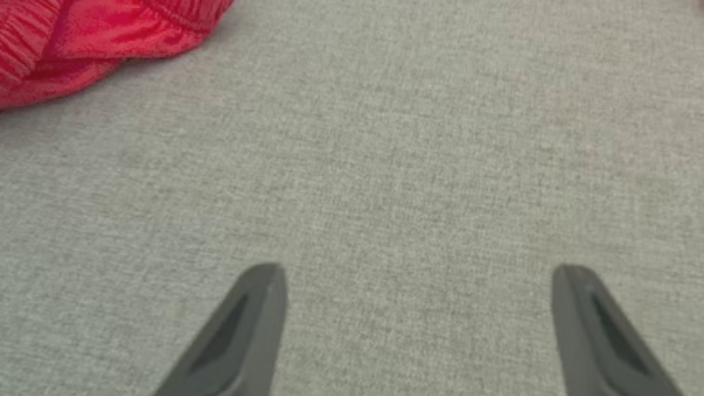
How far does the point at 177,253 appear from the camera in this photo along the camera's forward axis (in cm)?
19.2

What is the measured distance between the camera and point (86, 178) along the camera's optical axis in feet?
0.700

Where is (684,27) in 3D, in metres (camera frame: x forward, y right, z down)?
(0.273, 0.138, -0.071)

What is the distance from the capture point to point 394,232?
0.195 metres

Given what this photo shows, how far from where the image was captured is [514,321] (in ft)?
0.569

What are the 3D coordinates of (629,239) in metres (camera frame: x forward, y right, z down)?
(0.191, 0.082, 0.012)

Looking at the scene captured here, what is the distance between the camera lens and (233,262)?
0.619ft

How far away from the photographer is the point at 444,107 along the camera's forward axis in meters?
0.234

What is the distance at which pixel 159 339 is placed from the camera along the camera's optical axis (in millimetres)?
174

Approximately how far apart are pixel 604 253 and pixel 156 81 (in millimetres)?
166

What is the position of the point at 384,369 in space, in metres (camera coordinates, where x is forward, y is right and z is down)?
(0.166, 0.008, 0.044)

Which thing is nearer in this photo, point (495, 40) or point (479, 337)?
point (479, 337)

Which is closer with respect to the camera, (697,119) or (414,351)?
(414,351)

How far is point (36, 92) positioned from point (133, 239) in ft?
0.240

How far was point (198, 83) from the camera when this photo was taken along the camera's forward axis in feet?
0.811

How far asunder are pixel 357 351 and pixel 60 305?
81 mm

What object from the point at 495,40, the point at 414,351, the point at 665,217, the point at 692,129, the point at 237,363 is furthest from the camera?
the point at 495,40

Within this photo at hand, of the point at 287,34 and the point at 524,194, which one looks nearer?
the point at 524,194

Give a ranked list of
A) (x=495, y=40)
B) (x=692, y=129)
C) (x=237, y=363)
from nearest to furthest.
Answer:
(x=237, y=363)
(x=692, y=129)
(x=495, y=40)

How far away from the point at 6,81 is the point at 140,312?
0.087 m

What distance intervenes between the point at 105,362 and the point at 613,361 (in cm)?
13.2

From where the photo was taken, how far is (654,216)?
19.6 cm

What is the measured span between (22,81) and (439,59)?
0.146 meters
